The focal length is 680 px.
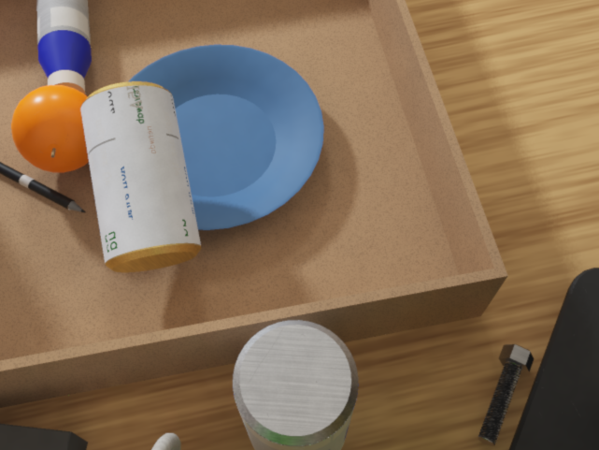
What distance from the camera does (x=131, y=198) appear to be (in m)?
0.443

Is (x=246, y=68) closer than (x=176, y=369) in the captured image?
No

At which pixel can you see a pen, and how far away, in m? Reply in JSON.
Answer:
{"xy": [31, 183], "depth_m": 0.540}

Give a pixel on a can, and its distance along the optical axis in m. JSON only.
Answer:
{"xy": [296, 395], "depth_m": 0.353}

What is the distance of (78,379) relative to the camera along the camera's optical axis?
0.449 metres

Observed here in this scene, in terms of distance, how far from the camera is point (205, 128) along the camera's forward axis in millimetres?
569

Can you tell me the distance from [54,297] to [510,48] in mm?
440

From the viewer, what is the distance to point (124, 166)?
0.447 meters

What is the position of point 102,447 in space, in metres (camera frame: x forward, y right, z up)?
(0.459, -0.133, -0.150)

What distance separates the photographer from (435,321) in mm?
489

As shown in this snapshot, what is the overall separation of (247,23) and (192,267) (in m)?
0.246

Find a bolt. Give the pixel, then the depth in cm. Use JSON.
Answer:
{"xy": [505, 390], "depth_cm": 46.1}

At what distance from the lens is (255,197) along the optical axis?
20.84 inches

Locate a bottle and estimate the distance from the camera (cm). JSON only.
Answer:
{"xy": [64, 28], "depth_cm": 56.9}

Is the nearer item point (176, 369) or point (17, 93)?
point (176, 369)

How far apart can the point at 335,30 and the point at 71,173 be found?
0.267m

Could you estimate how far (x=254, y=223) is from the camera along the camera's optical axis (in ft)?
1.746

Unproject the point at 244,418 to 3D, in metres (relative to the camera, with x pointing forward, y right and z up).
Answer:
(0.351, -0.028, -0.099)

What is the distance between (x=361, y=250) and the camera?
0.521 metres

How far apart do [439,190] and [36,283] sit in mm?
312
